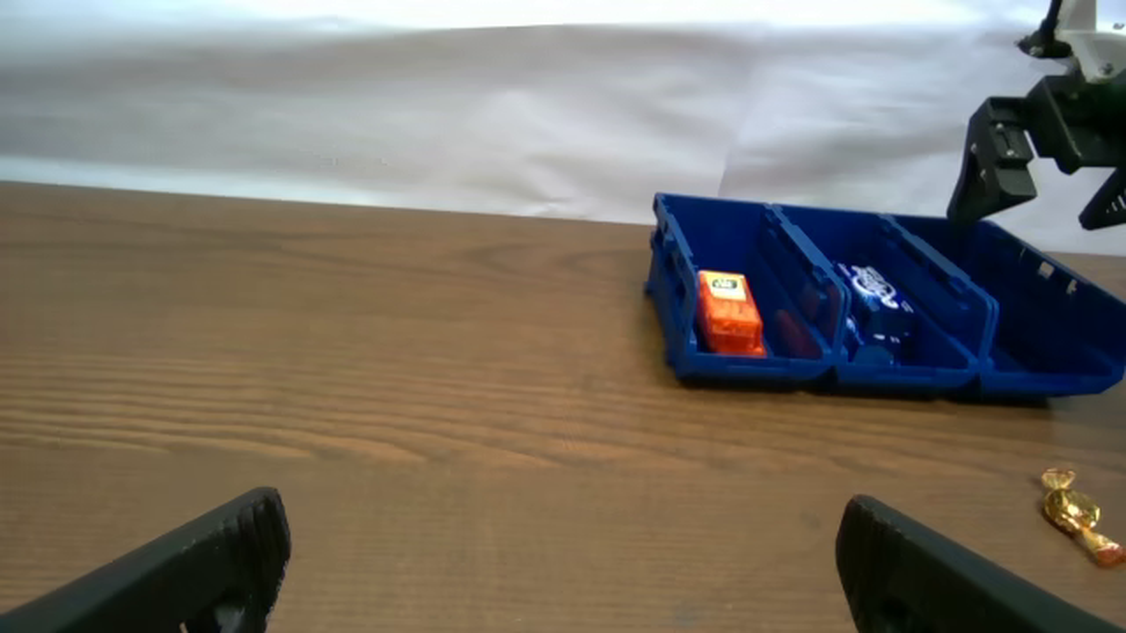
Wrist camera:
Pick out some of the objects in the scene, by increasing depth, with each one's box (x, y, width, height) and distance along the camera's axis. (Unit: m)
- gold wrapped candy: [1042, 469, 84, 97], 0.312 m
- blue plastic bin: [781, 206, 215, 186], 0.388 m
- orange packet: [697, 271, 70, 86], 0.391 m
- blue plastic bin: [646, 193, 198, 190], 0.404 m
- blue plastic bin: [896, 216, 230, 180], 0.410 m
- blue packet: [836, 262, 81, 102], 0.411 m

